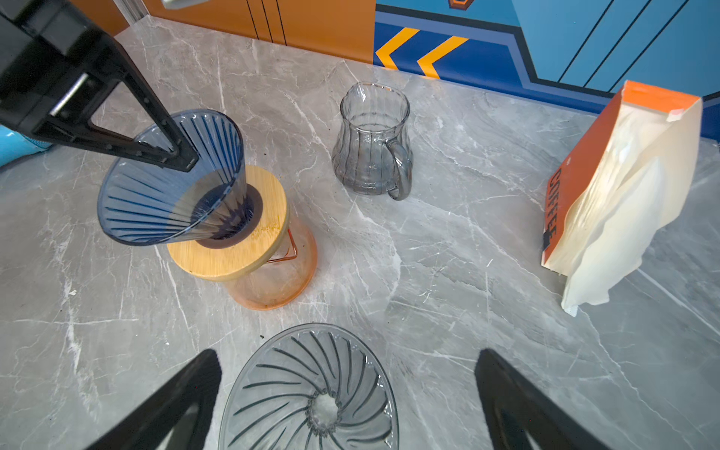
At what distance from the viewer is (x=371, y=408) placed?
17.3cm

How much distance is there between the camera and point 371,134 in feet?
0.866

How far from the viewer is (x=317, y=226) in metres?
0.318

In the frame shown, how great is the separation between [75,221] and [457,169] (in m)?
0.516

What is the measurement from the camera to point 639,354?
0.242m

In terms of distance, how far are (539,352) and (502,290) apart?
59 mm

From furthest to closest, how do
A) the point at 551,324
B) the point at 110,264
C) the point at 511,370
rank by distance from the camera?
the point at 110,264
the point at 551,324
the point at 511,370

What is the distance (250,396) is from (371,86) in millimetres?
309

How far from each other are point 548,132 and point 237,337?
19.42 inches

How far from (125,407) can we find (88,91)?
0.256 meters

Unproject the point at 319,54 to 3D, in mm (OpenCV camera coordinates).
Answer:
(-63, -302, 502)

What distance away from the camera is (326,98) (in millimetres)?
437

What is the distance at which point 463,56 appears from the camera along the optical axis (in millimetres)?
443

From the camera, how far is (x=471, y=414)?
22.3cm

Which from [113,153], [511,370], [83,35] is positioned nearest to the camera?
[511,370]

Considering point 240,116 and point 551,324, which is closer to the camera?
point 551,324

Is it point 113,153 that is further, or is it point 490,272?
point 490,272

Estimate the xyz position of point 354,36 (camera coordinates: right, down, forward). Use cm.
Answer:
(0.7, -32.6, 48.8)

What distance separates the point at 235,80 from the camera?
0.469m

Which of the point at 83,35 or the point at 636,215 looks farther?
the point at 636,215

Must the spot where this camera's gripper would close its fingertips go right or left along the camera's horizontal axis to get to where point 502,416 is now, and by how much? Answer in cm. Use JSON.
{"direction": "right", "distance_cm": 5.0}

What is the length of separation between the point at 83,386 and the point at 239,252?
219mm

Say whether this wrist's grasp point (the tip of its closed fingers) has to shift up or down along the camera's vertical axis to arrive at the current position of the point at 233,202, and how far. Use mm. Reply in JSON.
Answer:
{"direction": "up", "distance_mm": 60}

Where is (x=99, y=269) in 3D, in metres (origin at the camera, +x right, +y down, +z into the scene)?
(-0.297, 0.058, 0.298)

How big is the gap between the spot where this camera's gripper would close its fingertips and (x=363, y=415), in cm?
11.7

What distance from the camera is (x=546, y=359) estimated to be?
0.792 ft

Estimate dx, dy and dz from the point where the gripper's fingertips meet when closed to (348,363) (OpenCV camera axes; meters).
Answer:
(-0.001, 0.051, 0.093)
